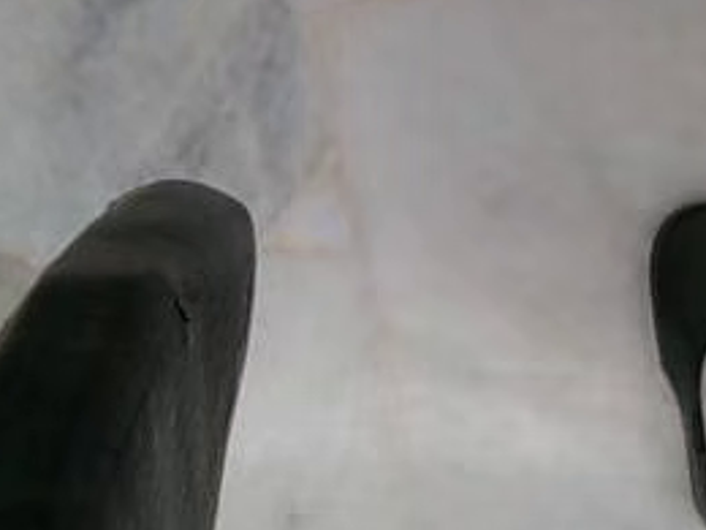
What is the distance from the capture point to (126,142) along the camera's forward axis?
26.77 inches

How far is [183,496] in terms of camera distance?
3.05 inches

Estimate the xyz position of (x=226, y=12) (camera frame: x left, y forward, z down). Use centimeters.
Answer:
(7.4, 65.3, -15.0)

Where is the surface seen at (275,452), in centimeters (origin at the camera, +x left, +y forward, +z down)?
(4.4, 68.9, 11.2)

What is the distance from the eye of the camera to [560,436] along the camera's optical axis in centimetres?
65.2

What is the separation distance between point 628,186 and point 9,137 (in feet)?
1.235

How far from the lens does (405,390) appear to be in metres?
0.666

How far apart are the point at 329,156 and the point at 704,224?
221 millimetres

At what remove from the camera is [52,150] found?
69.1 centimetres

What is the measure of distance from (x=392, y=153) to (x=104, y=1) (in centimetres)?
19.7

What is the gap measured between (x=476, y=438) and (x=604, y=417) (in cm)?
7.6

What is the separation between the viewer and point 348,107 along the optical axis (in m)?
0.647

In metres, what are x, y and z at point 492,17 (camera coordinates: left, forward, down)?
(-0.081, 0.620, -0.142)

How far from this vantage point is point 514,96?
0.625m

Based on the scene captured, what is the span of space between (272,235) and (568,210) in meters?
0.176

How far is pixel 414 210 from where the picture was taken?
0.649m

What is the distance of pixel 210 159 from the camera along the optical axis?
669mm
